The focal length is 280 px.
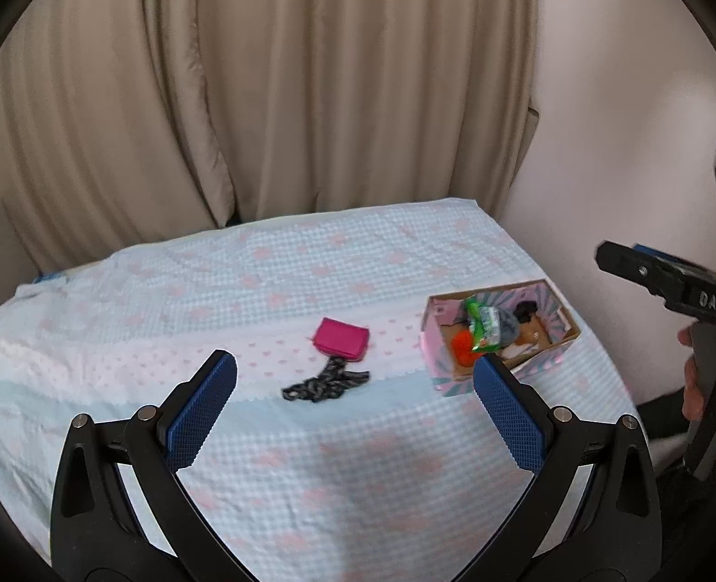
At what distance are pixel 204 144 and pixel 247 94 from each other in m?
0.20

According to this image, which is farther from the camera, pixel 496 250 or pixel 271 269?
pixel 496 250

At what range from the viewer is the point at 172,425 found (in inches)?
2.53

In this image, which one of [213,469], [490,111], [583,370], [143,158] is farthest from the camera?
[490,111]

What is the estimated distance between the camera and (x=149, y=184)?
2.134 feet

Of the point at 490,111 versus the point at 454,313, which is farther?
the point at 490,111

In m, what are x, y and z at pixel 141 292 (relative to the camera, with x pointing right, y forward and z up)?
(-0.608, 0.627, -0.012)

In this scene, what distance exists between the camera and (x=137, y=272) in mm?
667

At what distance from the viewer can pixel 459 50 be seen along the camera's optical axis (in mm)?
599

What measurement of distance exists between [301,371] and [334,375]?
0.08m

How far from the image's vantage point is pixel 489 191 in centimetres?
102.5

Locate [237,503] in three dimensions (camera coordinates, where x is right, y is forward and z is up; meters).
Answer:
(-0.196, 0.338, -0.355)

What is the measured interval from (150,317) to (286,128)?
2.050 ft

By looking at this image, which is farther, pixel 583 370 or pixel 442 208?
pixel 442 208

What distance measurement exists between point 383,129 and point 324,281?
51.4 cm

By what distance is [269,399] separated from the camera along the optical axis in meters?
0.48

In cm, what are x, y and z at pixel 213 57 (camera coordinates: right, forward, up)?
(-39.5, 49.3, 62.6)

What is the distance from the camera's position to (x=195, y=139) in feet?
1.96

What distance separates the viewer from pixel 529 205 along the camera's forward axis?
0.89 metres

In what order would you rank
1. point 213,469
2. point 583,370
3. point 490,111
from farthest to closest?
point 490,111 > point 583,370 > point 213,469

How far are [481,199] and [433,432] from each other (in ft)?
3.16

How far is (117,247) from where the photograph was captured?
29.91 inches

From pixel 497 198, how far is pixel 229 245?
3.267 ft
